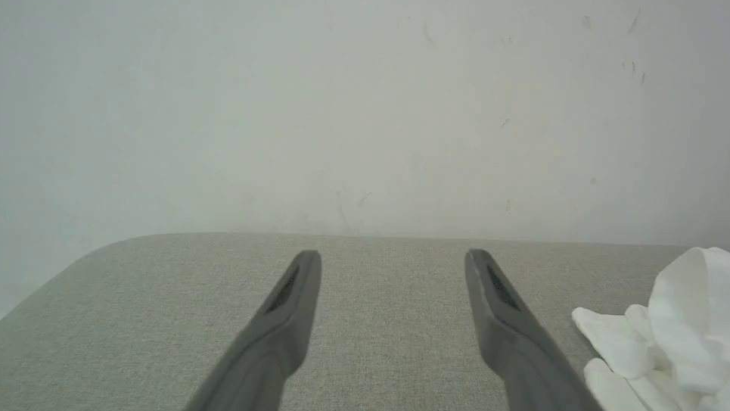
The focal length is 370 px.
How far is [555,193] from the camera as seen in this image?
55.5 centimetres

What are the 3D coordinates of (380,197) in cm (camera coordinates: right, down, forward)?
(2.3, -1.2, 58.1)

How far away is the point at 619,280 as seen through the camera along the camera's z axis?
0.34 m

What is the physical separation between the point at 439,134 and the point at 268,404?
1.618 ft

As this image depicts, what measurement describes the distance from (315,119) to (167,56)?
20.6 cm

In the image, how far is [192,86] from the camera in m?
0.53

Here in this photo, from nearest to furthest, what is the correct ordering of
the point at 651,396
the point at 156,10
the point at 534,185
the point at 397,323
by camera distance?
the point at 651,396
the point at 397,323
the point at 156,10
the point at 534,185

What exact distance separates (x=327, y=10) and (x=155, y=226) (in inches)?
17.23

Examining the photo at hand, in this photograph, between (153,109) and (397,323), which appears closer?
(397,323)

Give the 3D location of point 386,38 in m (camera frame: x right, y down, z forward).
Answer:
(0.028, -0.214, 0.474)

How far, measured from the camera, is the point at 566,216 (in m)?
0.57

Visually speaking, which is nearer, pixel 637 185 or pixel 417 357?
pixel 417 357

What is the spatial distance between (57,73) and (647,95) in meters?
0.82

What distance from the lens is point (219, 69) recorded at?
20.16 inches

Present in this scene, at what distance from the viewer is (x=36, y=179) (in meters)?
0.61

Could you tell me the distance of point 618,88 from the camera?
18.72 inches

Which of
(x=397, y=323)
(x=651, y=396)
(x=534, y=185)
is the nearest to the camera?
(x=651, y=396)

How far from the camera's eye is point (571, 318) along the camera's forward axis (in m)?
0.29

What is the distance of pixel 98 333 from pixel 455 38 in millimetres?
482

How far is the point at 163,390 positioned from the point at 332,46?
16.18 inches

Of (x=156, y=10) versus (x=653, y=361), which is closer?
(x=653, y=361)

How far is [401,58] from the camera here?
1.587ft

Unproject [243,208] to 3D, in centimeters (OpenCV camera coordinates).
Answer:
(-19.0, 0.5, 60.9)
